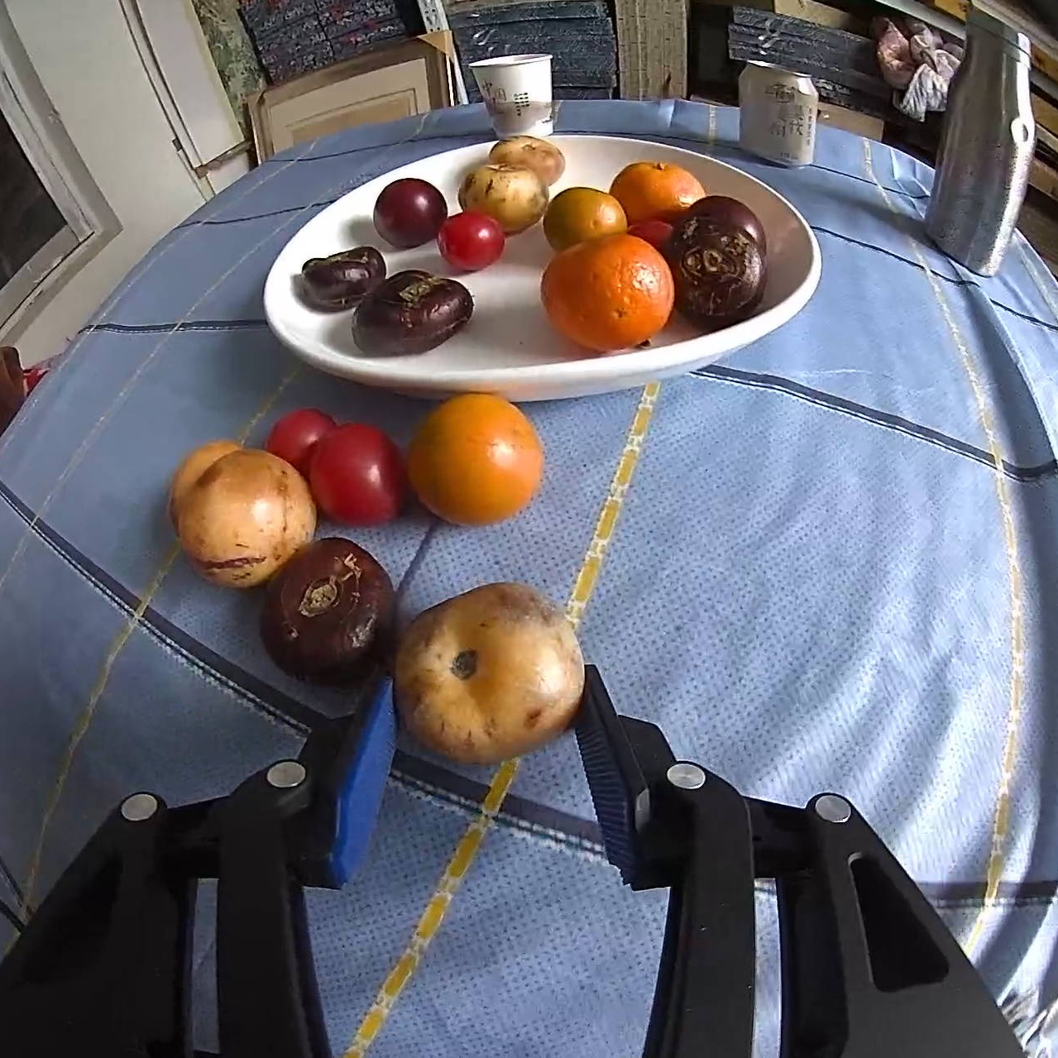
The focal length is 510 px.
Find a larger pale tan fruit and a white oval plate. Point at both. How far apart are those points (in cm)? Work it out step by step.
Larger pale tan fruit: pixel (487, 667), depth ≈ 10.6 cm
White oval plate: pixel (510, 354), depth ≈ 18.1 cm
Difference across the image ≈ 9.9 cm
Depth difference = 18.1 - 10.6 = 7.5 cm
Straight-line distance = √(difference across the image² + depth difference²) = √(9.9² + 7.5²) = 12.4 cm
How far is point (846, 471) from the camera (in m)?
0.142
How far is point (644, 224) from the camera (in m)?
0.170
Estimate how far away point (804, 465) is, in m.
0.146
